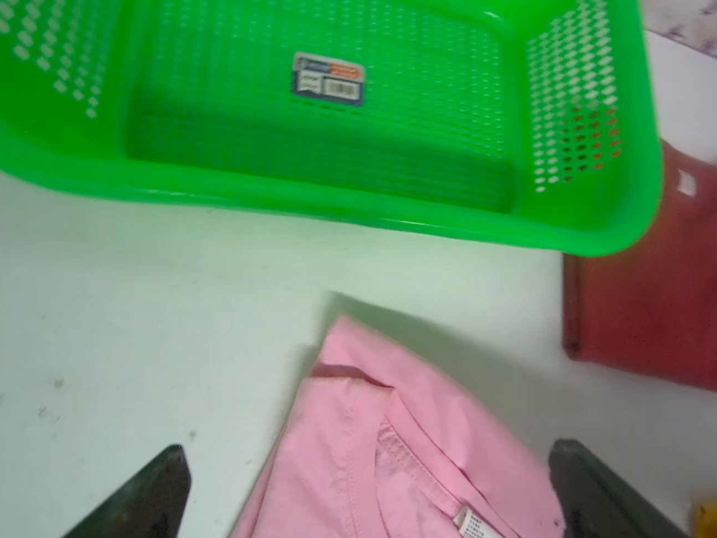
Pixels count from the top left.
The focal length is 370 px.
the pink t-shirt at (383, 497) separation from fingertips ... 16.7 cm.
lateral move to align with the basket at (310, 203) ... 3.0 cm left.
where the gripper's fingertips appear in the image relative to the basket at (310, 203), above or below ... Below.
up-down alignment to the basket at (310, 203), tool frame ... 2.8 cm up.
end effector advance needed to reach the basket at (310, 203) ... 10.0 cm.
